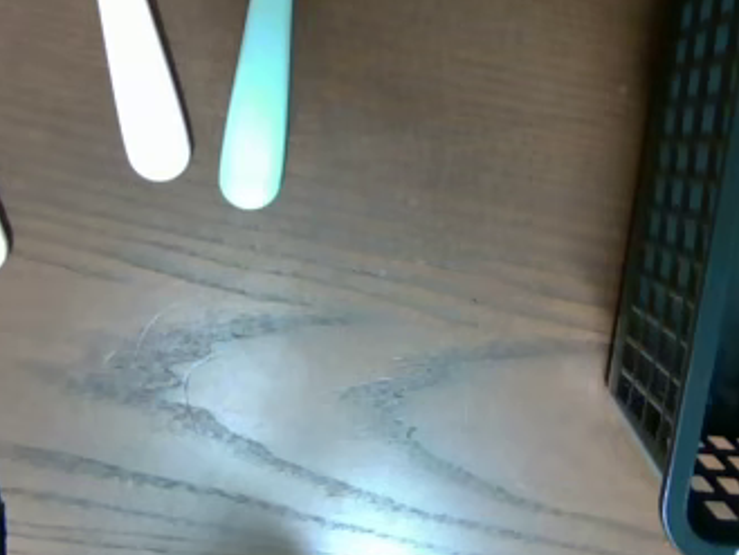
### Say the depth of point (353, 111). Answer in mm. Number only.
265

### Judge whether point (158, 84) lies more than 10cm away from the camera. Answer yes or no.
yes

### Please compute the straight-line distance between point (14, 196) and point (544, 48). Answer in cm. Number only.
20.1

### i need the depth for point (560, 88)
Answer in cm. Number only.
26.7

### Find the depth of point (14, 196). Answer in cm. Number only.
26.5

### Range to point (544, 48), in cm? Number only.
26.4

